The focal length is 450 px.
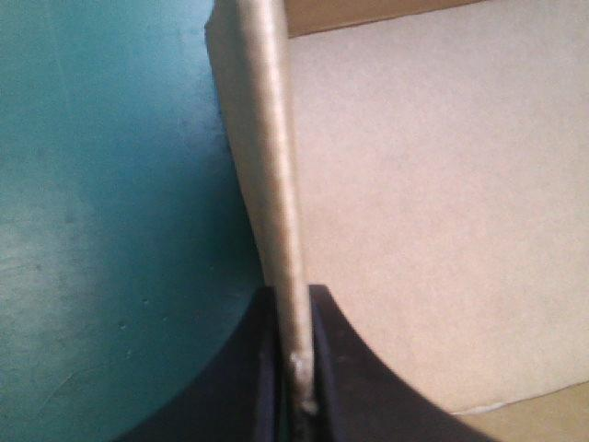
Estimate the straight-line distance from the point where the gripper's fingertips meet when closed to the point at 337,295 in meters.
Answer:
0.069

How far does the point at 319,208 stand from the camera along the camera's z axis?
181 mm

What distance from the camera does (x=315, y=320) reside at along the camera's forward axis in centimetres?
9.5

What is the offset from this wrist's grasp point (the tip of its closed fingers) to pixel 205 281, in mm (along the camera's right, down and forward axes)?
(-37, 2, 67)

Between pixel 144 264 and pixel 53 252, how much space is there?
0.111ft

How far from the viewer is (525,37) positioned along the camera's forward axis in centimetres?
18.5

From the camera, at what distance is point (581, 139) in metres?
0.195

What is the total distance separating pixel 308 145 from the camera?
177 millimetres

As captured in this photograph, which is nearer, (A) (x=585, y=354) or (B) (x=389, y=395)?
(B) (x=389, y=395)

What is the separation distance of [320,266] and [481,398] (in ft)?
0.314

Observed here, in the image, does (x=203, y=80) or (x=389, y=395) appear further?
(x=203, y=80)

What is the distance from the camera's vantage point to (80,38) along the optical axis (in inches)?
6.82

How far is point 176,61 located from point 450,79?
0.357ft

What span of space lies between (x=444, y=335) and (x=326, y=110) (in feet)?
0.356

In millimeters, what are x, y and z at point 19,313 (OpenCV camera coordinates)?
(-105, 45, 178)

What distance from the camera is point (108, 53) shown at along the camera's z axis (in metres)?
0.175

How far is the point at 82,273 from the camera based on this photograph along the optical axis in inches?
7.09

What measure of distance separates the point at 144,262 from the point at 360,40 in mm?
122

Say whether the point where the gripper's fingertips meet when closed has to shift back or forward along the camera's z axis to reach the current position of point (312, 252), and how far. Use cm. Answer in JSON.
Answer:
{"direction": "forward", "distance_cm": 6.3}

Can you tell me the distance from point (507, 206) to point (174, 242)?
0.459 ft

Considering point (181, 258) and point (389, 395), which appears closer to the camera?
point (389, 395)

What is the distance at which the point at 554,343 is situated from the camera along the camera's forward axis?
8.12 inches

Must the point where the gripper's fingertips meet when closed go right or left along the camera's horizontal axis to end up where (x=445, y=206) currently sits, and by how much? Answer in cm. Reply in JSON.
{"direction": "right", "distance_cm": 6.3}

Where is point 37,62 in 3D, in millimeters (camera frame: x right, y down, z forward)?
(-95, -51, 172)

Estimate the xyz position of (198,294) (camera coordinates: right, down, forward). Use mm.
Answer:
(-38, 39, 186)
